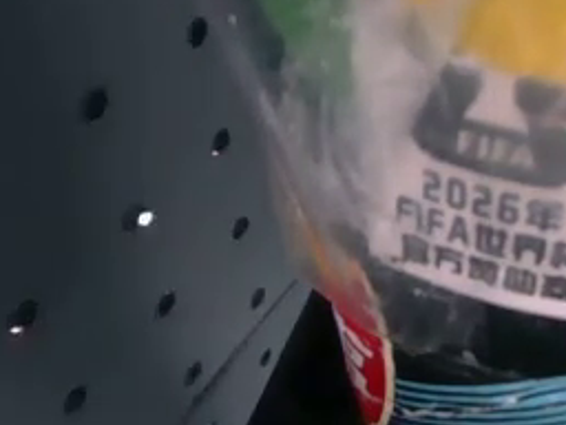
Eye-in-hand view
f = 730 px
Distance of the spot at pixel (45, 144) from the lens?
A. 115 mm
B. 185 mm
A.

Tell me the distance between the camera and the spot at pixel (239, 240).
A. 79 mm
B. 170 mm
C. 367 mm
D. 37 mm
B.

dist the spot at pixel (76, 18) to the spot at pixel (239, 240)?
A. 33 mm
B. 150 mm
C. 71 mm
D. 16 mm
C.

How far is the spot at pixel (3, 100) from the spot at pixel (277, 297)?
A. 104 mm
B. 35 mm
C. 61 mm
A.

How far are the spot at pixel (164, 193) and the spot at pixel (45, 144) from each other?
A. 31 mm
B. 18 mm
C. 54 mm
A.

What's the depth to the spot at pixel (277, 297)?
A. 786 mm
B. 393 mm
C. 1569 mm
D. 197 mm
D.

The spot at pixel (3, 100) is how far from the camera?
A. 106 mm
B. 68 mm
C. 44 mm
A.

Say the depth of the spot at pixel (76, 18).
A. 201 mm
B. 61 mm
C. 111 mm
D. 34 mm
C.

